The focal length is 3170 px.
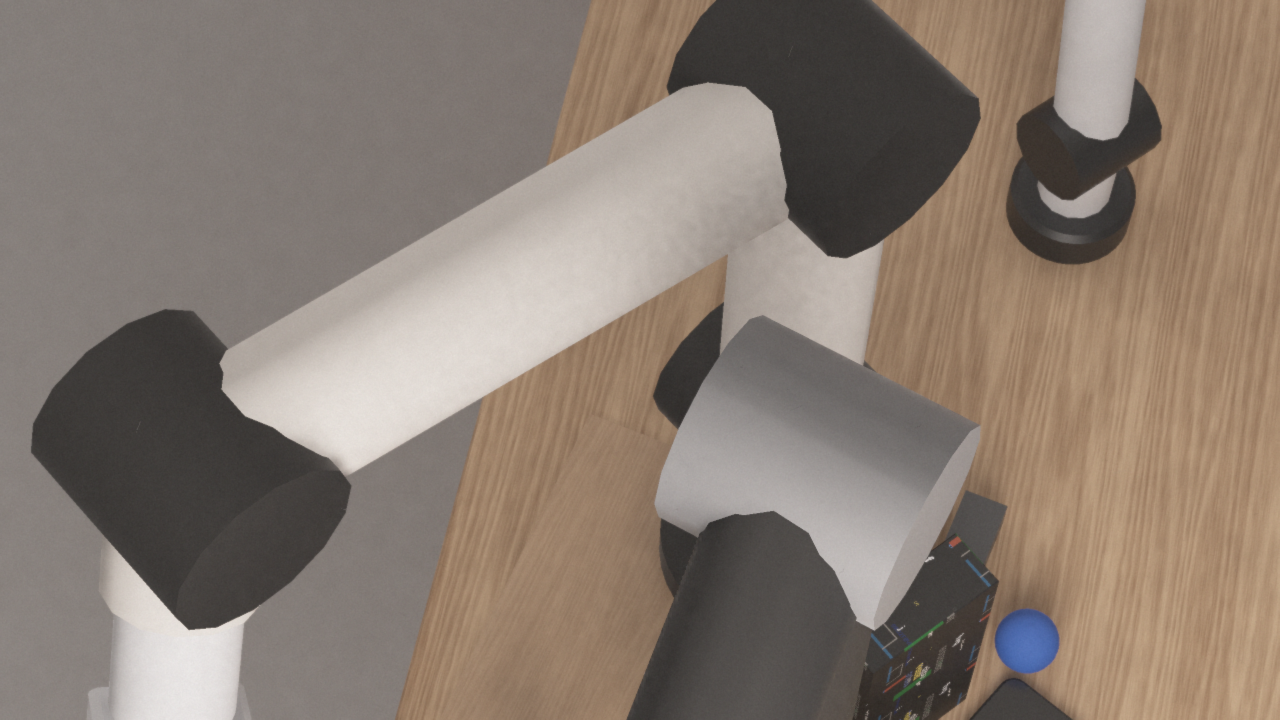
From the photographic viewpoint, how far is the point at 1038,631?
1938 mm

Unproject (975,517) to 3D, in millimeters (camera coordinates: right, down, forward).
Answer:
(210, 99, 1990)

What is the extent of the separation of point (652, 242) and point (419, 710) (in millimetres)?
543

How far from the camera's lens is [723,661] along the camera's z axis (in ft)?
4.304

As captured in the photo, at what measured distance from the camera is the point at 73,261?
3.040m

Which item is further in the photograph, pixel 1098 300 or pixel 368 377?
pixel 1098 300

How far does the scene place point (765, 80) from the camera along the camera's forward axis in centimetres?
150.2

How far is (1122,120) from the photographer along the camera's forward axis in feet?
6.560

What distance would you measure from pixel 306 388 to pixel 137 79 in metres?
1.724

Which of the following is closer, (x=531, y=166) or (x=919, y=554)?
(x=919, y=554)

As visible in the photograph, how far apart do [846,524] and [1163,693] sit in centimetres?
70.4

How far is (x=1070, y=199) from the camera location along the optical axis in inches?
79.95

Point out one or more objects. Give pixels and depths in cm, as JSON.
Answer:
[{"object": "box", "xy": [929, 639], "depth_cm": 179.6}]

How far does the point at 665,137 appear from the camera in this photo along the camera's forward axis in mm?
1503

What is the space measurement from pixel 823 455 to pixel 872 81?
244mm

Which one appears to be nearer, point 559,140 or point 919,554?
point 919,554

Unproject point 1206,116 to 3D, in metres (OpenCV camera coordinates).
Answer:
(0.387, -0.166, 2.166)

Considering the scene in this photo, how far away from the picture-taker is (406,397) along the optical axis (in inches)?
58.53
